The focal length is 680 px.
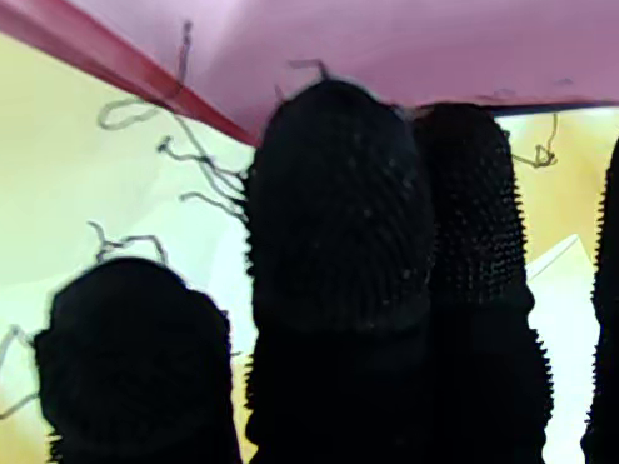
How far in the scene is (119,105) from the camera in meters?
0.48

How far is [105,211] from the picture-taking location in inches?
18.22

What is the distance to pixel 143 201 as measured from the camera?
0.47m

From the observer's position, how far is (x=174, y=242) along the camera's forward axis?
467 mm

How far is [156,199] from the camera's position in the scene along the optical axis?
1.550 ft

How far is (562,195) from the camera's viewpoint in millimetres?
553

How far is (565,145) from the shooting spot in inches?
22.19

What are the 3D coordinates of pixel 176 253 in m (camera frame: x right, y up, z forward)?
(-0.080, -0.015, 0.466)

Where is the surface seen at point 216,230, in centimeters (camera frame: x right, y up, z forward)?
(-5.6, 0.0, 47.6)

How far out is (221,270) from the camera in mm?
469

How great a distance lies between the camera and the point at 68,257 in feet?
1.48

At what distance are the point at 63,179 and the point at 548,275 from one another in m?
0.35

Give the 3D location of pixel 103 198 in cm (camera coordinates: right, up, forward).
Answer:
(-12.1, 1.9, 46.5)
